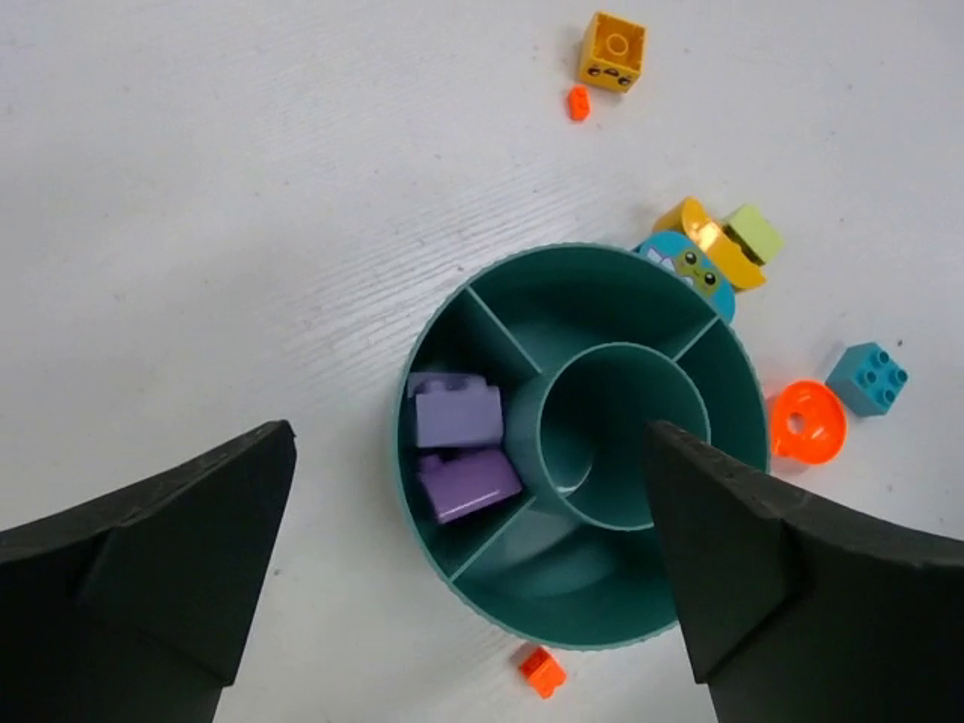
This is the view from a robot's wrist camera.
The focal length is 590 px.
**Seen in this image, does the round teal dish at 550,312 lie right or left of the gripper?**
right

**The round teal dish at 550,312 stays where it is. Does the purple lego at 476,481 need to move up or down in the image to get there?**
up

